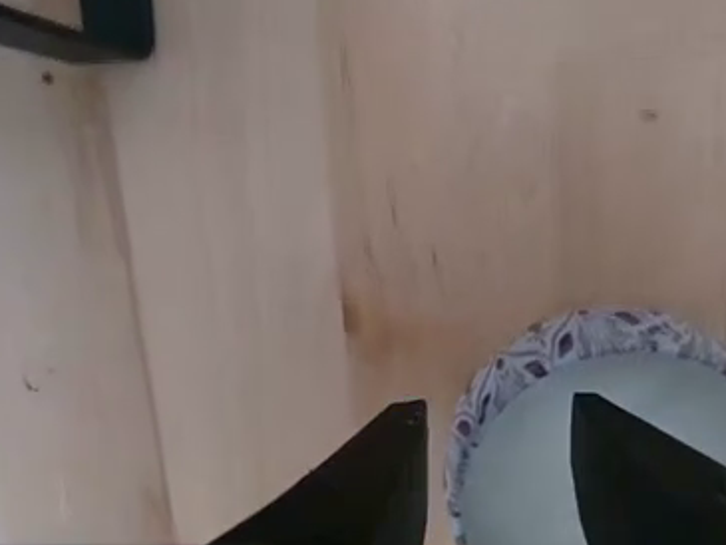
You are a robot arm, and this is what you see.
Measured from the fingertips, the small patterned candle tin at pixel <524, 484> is 1.3 centimetres away.
